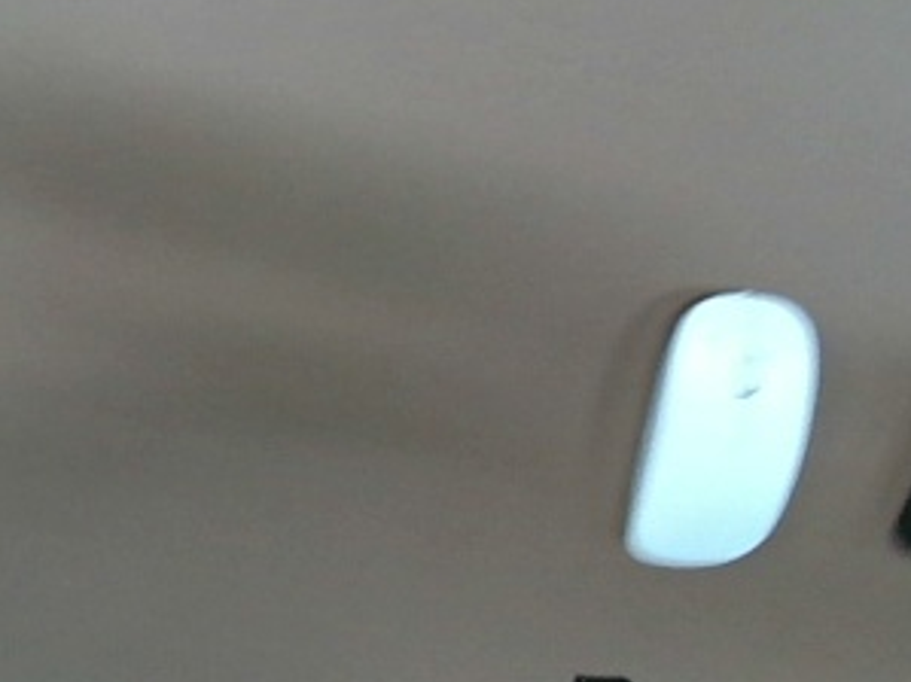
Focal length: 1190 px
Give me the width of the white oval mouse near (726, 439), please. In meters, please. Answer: 0.062 meters.
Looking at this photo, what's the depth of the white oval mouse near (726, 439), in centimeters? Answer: 43.8 centimeters.
